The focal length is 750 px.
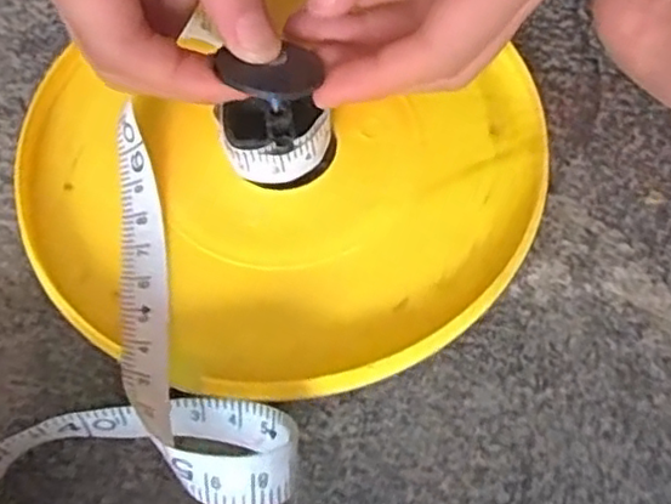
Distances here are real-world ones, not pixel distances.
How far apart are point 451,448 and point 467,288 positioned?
41mm

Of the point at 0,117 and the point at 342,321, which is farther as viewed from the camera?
the point at 0,117

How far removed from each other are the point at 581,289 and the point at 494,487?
60mm

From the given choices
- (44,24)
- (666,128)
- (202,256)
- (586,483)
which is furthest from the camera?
(44,24)

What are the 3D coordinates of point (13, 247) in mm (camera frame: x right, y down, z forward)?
(-93, -2, 220)

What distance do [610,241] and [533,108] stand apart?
0.149ft

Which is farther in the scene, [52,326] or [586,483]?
[52,326]

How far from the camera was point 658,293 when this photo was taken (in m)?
0.21

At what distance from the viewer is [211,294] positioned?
0.662 ft

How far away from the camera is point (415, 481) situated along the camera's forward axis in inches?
7.35

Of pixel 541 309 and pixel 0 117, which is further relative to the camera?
pixel 0 117

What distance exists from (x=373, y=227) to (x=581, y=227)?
62 mm

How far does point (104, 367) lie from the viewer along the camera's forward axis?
0.20 m

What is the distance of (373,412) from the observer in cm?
19.5

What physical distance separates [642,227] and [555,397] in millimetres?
60

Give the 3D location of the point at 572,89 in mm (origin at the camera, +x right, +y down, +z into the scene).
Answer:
(77, -53, 238)

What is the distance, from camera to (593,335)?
203mm

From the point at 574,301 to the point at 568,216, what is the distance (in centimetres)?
2.7

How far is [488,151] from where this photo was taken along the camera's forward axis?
22.0 cm

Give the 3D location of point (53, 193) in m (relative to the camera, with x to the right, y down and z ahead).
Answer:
(-0.081, -0.017, 0.218)

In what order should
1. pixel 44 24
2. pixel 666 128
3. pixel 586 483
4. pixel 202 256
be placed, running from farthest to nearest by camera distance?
pixel 44 24
pixel 666 128
pixel 202 256
pixel 586 483

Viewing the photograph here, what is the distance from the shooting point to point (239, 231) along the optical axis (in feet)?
0.69

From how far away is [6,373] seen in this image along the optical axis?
0.664 feet
